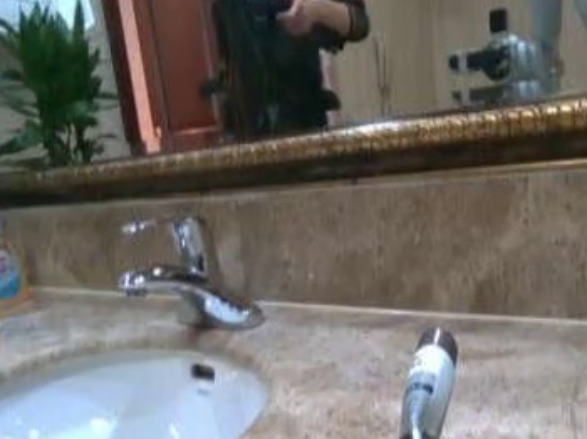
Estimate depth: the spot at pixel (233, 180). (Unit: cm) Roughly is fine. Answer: 83 cm
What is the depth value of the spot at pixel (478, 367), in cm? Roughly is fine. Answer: 50 cm
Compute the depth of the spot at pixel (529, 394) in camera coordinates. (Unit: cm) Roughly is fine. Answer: 44 cm
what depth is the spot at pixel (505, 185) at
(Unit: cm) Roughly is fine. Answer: 57 cm
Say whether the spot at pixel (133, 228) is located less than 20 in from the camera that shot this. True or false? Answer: false
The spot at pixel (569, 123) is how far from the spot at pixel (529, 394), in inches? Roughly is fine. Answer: 8 in
